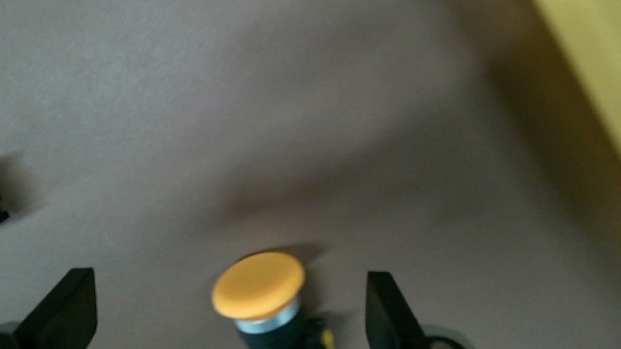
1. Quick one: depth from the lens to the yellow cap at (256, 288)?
Around 19 cm
